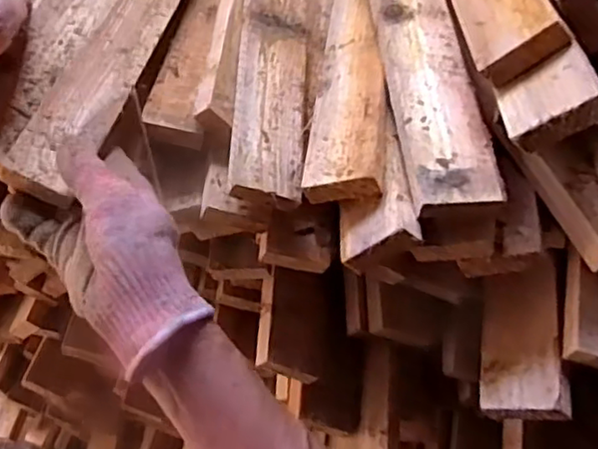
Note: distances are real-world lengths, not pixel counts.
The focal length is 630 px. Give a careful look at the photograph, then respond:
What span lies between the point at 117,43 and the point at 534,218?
1.075 feet

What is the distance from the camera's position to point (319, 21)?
0.578 m

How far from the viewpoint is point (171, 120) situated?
19.11 inches

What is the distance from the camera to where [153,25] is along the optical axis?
20.17 inches

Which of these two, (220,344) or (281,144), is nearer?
(220,344)

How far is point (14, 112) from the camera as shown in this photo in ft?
1.390

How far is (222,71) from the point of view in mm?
496

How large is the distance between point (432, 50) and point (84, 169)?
0.897 ft

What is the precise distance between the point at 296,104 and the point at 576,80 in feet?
0.613

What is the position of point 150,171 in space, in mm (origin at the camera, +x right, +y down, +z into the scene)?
(-120, -43, 496)

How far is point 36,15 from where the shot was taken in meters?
0.470

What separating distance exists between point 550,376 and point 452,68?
0.720 feet

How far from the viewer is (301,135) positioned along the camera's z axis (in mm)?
483

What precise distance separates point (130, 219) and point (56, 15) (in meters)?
0.235

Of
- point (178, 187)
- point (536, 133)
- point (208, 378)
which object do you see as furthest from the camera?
point (178, 187)

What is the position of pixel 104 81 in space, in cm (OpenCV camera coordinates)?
(-14.7, -10.8, 45.6)

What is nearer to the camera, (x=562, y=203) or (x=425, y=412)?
(x=562, y=203)

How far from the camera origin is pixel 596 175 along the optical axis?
0.467 metres

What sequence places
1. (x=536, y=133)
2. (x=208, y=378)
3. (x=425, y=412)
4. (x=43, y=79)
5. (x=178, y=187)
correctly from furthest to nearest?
(x=425, y=412) → (x=178, y=187) → (x=43, y=79) → (x=536, y=133) → (x=208, y=378)

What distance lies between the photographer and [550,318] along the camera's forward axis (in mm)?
488

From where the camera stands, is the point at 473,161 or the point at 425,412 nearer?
the point at 473,161

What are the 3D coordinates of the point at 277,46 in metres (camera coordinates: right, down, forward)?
(-0.019, -0.146, 0.517)

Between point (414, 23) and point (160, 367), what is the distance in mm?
324
